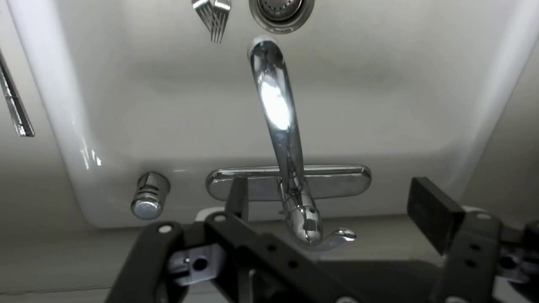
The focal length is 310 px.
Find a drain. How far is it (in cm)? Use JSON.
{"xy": [279, 15], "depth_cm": 54.1}
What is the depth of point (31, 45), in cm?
34.1
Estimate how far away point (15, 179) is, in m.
0.429
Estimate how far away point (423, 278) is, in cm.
8.7
